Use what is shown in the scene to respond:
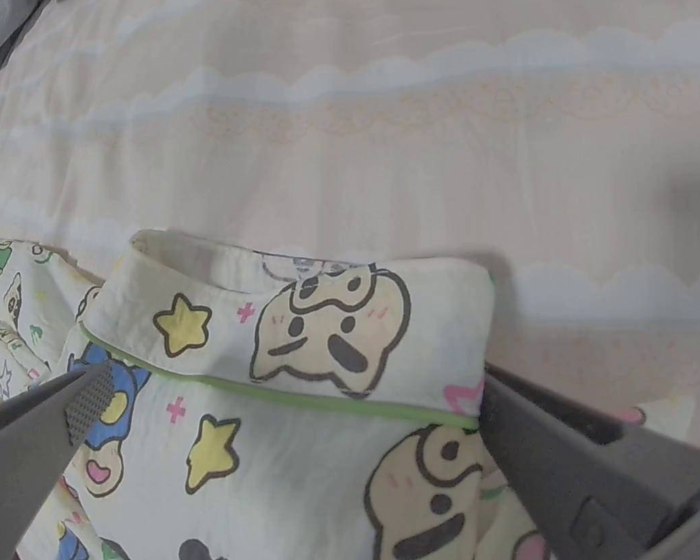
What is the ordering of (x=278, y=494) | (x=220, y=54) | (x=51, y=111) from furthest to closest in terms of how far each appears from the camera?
(x=51, y=111), (x=220, y=54), (x=278, y=494)

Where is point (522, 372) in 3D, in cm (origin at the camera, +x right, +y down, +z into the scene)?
(5.0, 2.8, 10.1)

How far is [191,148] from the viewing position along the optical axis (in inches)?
5.28

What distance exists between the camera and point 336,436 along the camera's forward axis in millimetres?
86

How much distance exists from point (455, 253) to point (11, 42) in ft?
2.447

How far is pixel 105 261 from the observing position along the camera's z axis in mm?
150

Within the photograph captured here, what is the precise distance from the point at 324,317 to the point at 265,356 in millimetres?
23

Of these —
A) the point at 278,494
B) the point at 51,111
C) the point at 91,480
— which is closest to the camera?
the point at 278,494

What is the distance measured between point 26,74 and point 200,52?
378mm

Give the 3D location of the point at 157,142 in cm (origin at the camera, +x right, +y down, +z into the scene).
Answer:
(-9.1, -6.3, 14.1)

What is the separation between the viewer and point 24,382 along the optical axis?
14.1cm

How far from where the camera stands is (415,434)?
8.1cm

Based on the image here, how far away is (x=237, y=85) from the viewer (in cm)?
13.2

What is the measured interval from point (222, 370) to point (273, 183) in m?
0.068

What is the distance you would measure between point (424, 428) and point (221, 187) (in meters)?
0.108

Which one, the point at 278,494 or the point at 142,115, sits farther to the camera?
the point at 142,115

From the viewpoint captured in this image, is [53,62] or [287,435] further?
[53,62]

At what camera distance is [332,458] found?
8.3cm

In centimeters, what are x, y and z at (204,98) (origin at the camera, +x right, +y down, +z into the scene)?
(-6.4, -8.1, 13.5)

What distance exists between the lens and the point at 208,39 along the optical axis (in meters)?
0.140

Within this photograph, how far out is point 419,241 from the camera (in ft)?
0.366

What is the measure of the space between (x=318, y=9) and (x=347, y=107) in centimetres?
5.6

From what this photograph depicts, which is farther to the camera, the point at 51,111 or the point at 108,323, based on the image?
the point at 51,111
